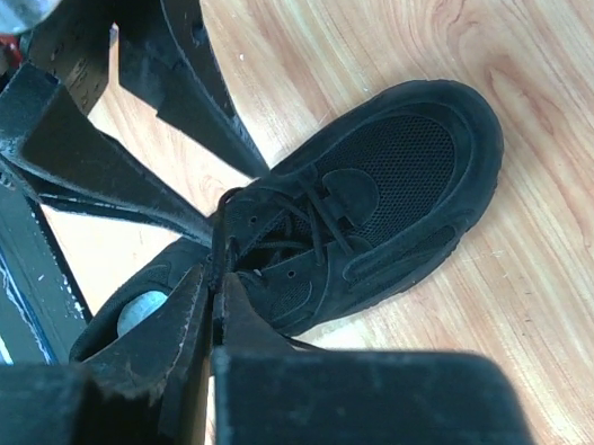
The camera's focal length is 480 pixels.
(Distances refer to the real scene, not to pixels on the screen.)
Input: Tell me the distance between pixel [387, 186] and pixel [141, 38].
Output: about 13.1 centimetres
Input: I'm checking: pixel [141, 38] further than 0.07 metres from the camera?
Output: yep
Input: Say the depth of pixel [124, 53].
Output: about 17.7 centimetres
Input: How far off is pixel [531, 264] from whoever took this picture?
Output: about 28.6 centimetres
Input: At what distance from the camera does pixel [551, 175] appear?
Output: about 27.7 centimetres
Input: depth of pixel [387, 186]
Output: about 23.8 centimetres
